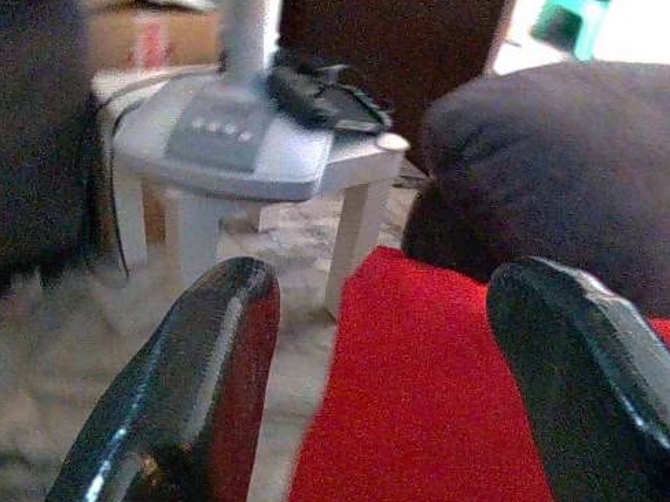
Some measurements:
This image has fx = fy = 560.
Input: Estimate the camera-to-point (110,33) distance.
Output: 0.824 m
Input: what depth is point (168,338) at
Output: 0.071 m
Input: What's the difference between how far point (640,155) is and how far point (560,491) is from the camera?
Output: 0.264 m
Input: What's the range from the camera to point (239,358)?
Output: 0.072 m
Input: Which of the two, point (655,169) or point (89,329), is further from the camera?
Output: Point (89,329)
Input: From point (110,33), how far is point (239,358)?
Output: 0.886 m
